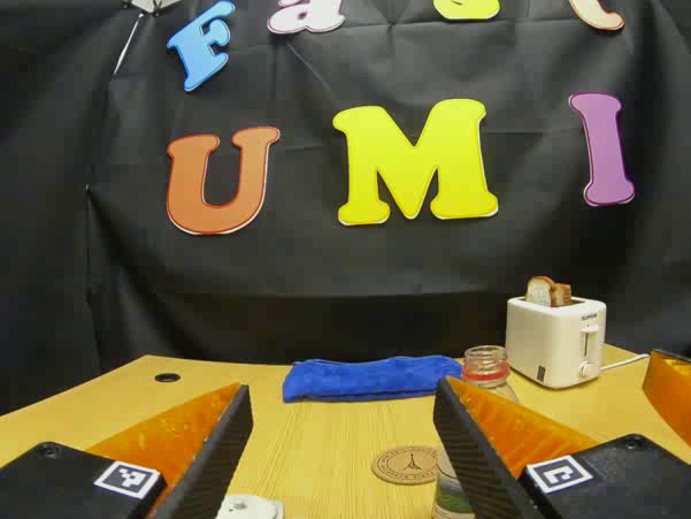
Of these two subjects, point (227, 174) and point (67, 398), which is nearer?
point (67, 398)

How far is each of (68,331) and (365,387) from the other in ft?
2.57

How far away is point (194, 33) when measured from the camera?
2.896 feet

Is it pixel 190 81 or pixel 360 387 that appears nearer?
pixel 360 387

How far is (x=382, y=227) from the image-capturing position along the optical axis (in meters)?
0.75

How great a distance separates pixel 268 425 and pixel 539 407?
0.39 meters

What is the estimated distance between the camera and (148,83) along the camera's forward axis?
0.88 m

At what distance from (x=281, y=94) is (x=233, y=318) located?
622mm

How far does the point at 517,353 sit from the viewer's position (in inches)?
23.86

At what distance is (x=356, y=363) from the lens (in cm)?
75.7

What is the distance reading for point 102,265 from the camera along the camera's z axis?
33.17 inches

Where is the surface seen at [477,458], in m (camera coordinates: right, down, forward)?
(0.038, 0.066, 0.087)

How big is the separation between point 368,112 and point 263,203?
33.3cm

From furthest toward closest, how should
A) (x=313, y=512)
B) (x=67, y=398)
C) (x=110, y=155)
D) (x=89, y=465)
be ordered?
(x=110, y=155), (x=67, y=398), (x=313, y=512), (x=89, y=465)

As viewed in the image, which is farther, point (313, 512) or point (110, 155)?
point (110, 155)

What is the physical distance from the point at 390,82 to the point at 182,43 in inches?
27.81

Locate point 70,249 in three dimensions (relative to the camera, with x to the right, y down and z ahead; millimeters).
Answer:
(-740, -18, 790)

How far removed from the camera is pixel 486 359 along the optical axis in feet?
0.62

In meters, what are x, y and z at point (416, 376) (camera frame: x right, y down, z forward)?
(0.124, 0.235, 0.607)

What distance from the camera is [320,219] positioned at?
2.537 ft

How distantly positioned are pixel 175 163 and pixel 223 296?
40.9 cm

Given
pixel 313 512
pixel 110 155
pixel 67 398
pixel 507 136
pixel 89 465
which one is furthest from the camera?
pixel 110 155

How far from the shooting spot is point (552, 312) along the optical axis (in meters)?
0.50
